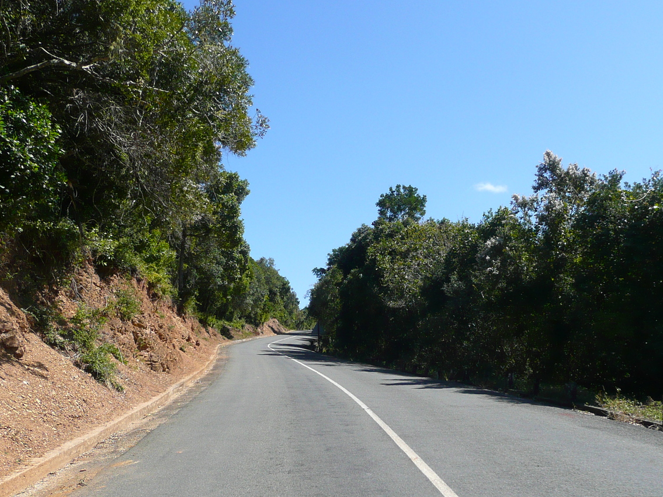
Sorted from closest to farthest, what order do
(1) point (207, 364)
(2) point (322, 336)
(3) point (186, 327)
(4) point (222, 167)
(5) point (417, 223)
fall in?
(4) point (222, 167) < (1) point (207, 364) < (3) point (186, 327) < (5) point (417, 223) < (2) point (322, 336)

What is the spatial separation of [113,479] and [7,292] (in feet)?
20.1

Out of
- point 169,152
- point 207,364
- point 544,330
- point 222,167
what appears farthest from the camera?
point 207,364

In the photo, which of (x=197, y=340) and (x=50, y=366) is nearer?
(x=50, y=366)

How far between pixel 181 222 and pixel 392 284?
22754 millimetres

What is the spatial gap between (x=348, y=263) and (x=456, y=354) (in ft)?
89.2

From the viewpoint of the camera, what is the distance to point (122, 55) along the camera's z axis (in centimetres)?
1130

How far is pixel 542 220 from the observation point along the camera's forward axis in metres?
21.1

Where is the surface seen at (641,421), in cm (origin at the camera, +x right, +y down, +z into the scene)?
(608, 340, 1058)

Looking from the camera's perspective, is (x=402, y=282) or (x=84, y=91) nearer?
(x=84, y=91)

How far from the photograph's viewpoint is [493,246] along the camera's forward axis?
23.6m

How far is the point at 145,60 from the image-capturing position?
11.5 meters

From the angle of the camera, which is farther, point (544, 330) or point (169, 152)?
point (544, 330)

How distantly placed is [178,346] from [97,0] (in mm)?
17262

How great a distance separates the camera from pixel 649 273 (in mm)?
14917

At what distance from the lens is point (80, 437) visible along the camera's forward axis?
868 cm

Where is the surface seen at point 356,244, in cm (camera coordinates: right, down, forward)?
(230, -30, 5212)

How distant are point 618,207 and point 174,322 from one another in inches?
861

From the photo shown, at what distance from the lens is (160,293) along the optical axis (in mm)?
23636

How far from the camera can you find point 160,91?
38.7 ft

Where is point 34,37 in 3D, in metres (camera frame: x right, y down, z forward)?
(-5.45, -3.89, 11.10)

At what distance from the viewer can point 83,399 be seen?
10604 mm

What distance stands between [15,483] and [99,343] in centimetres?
830
